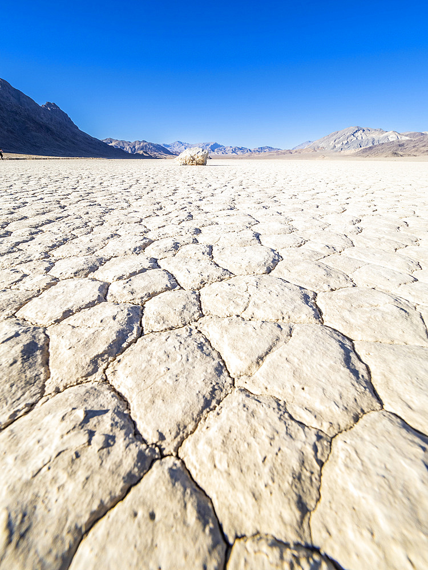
Camera distance of the large boulder on playa located at (193, 157) in centimetres?
=> 282 cm.
Estimate the actual length of the large boulder on playa located at (193, 157). Use centimetres.
=> It's 32 cm long.
